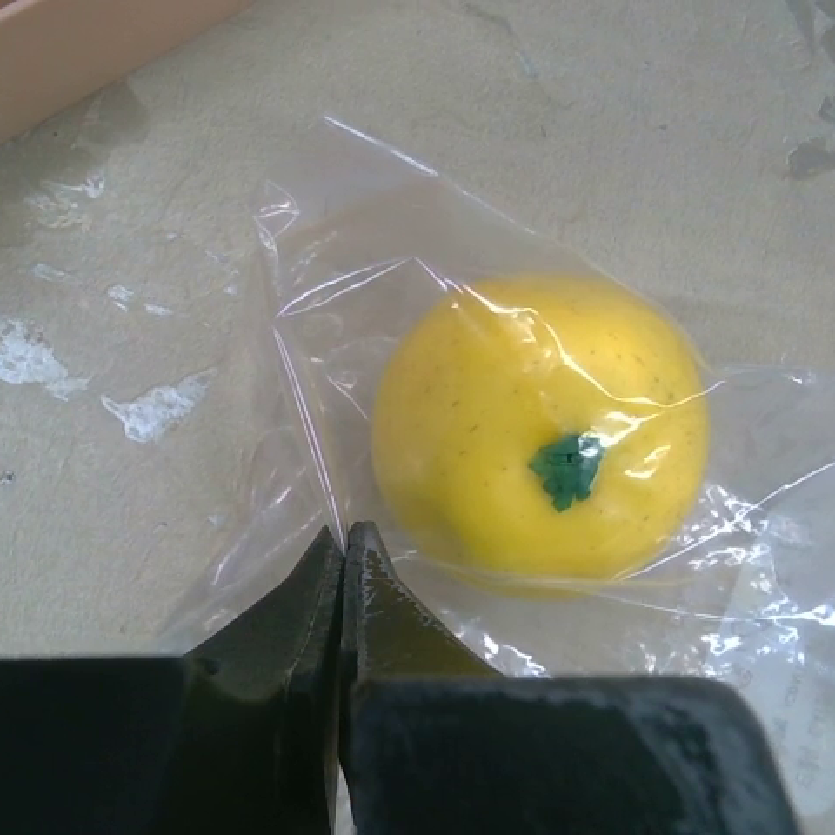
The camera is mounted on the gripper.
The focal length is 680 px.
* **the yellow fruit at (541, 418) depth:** 0.135 m
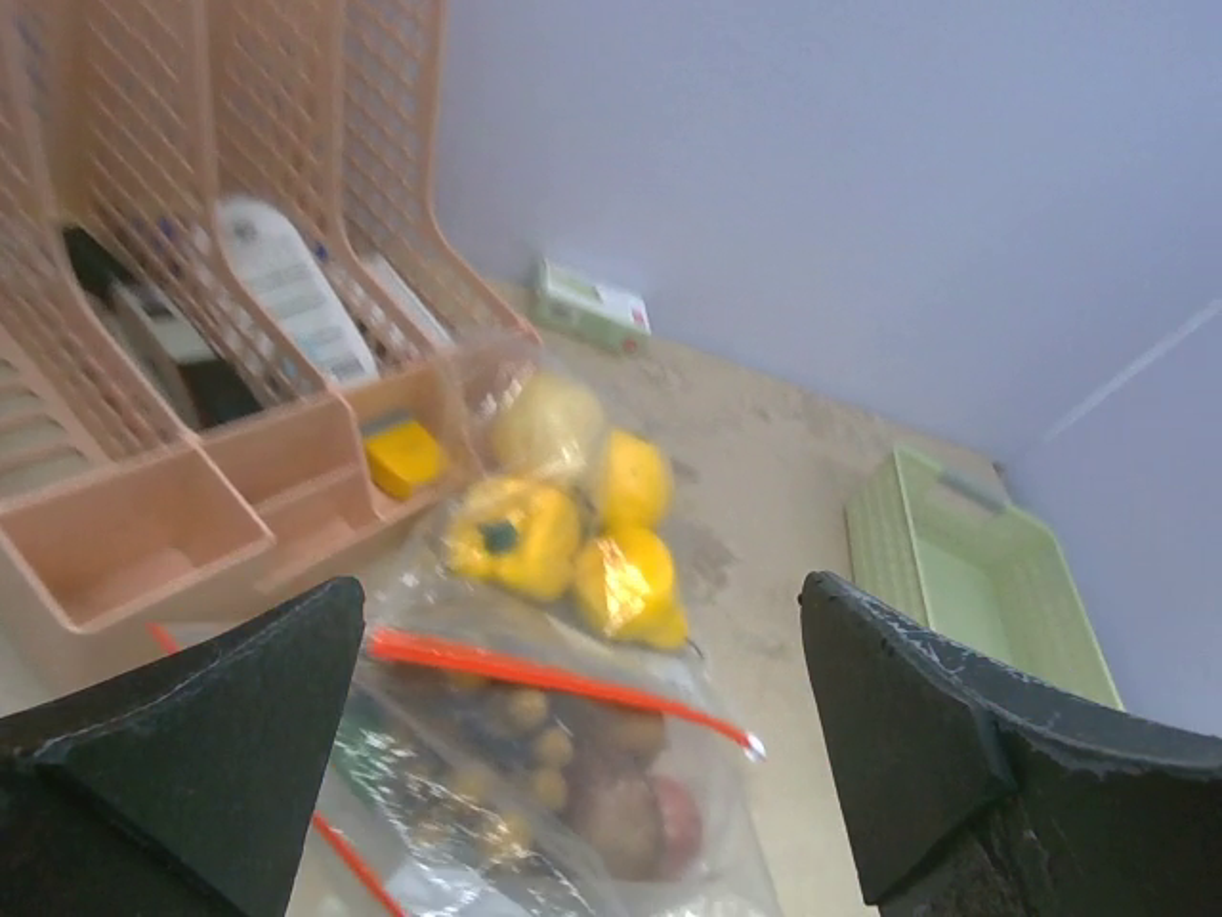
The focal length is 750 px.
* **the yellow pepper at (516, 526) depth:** 0.424 m
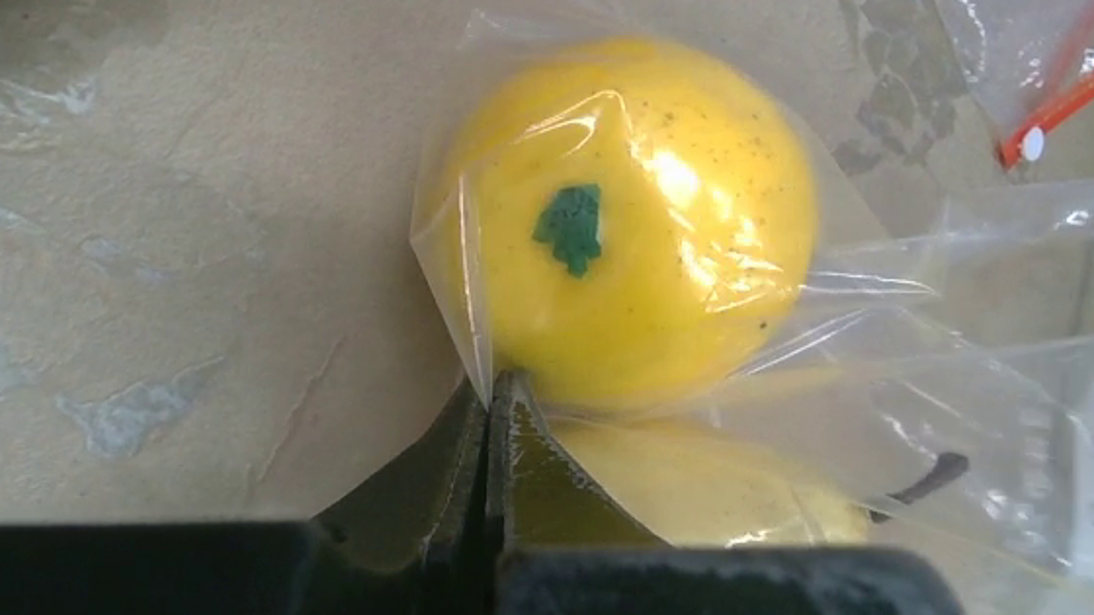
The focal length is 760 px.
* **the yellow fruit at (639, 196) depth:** 0.149 m
